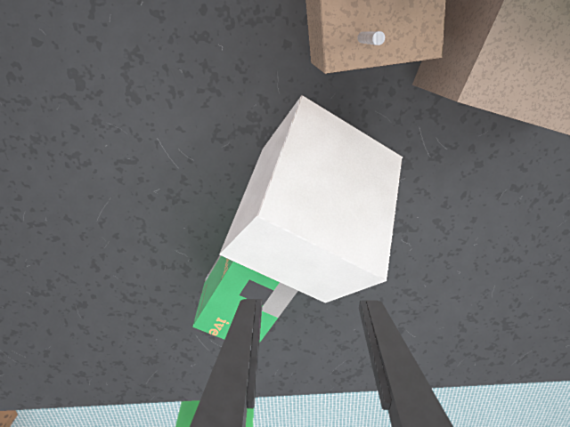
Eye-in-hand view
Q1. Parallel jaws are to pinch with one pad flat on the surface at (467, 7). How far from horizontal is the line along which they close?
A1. Approximately 0 deg.

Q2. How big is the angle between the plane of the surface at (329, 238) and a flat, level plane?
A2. Approximately 55 deg.

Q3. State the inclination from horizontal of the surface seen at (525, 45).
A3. Approximately 0 deg.

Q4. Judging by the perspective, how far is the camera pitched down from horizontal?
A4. Approximately 64 deg.

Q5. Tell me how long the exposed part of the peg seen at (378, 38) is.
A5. Approximately 23 millimeters.

